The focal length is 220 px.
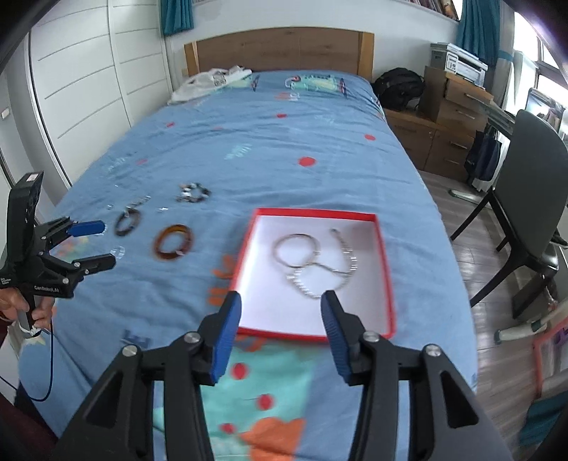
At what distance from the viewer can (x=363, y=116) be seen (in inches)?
31.30

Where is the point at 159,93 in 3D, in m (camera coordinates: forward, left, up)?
(1.412, 1.089, 1.314)

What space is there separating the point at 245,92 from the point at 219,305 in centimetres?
126.6

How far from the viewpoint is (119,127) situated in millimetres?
1115

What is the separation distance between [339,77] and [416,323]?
140.1 cm

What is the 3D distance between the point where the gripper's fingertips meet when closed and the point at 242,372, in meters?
0.162

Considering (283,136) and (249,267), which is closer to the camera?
(249,267)

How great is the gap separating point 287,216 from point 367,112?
84.6 centimetres

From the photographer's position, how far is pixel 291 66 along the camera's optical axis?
1.268 meters

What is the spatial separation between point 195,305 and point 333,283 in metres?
0.199

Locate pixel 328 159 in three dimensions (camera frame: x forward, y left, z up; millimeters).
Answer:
(523, -121, 204)

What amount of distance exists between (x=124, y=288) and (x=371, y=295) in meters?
0.400

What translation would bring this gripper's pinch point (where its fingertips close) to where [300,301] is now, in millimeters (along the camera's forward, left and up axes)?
(157, -26, -48)

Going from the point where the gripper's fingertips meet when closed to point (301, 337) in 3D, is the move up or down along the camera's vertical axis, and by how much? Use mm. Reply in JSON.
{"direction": "down", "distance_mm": 77}

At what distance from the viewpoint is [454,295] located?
0.264 meters

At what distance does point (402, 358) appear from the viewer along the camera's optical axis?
66 millimetres

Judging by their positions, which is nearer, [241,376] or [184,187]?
[241,376]

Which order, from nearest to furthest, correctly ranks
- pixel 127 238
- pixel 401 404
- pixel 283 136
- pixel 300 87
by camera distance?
pixel 401 404 < pixel 127 238 < pixel 283 136 < pixel 300 87

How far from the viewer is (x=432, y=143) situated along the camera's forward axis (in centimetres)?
117.5

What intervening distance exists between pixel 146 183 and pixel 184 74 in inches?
69.77

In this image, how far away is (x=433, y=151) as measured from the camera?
1214 millimetres

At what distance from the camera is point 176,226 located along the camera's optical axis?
378mm

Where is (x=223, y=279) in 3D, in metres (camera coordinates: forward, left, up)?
(0.310, 0.085, -0.060)

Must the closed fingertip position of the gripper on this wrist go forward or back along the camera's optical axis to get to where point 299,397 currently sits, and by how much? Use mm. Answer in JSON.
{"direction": "forward", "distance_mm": 71}

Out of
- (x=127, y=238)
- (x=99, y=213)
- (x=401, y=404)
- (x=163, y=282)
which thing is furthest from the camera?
(x=99, y=213)

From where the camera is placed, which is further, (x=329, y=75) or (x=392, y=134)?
(x=329, y=75)

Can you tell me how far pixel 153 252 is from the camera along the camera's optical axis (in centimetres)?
34.7
